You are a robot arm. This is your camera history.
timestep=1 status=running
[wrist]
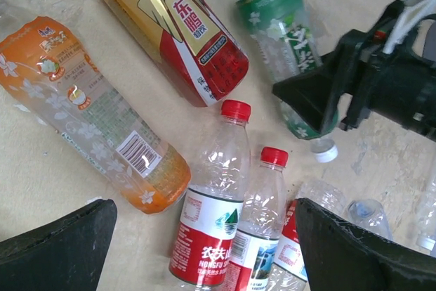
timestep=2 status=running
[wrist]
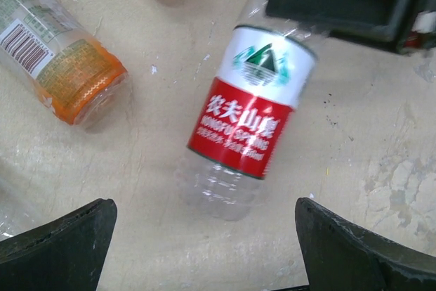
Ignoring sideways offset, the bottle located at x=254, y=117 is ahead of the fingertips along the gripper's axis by 6.6 centimeters.
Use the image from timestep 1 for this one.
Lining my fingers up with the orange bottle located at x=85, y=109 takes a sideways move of 9.3 centimeters to the left.
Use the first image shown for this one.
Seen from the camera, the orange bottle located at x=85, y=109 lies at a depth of 22.7 centimeters.
